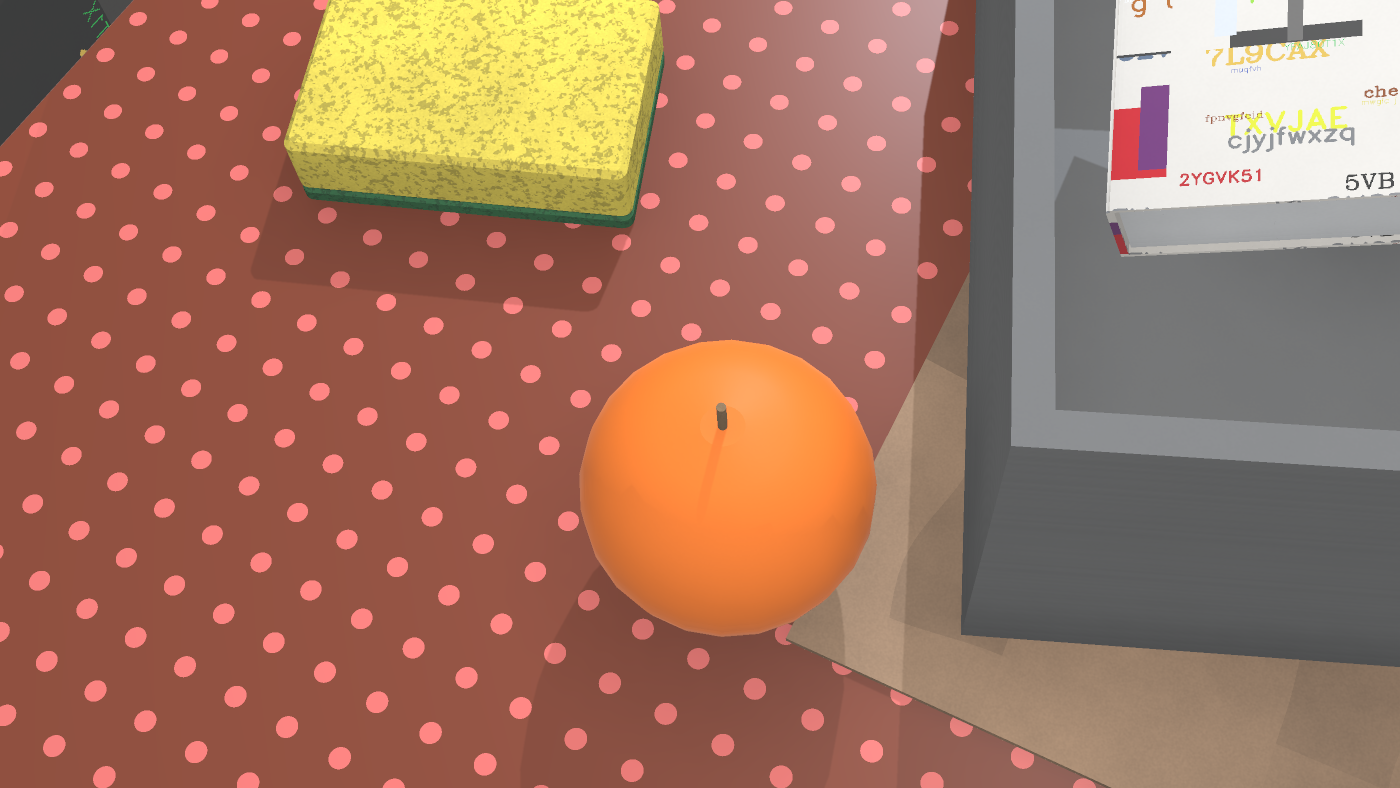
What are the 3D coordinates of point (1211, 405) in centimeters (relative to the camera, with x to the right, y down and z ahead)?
(15.0, 0.3, 48.9)

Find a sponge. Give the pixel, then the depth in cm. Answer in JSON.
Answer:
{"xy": [481, 107], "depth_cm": 52.2}

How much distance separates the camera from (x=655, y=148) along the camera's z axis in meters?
0.548

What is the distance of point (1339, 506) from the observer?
0.368 meters

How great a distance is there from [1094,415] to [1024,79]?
3.60 inches

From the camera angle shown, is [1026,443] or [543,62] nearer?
[1026,443]

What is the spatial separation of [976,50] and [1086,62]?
0.120ft

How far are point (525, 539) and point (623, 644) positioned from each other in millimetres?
44

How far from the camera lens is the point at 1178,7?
1.348ft

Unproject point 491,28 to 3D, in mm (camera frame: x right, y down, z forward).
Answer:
(-67, -118, 536)

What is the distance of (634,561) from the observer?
0.421 meters

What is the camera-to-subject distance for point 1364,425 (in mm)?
483

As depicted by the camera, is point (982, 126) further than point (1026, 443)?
Yes

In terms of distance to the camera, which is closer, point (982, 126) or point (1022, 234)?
point (1022, 234)

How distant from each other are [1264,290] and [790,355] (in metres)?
0.164

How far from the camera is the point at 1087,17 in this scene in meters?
0.558

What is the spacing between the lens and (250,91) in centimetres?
56.7

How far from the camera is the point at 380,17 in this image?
541 millimetres
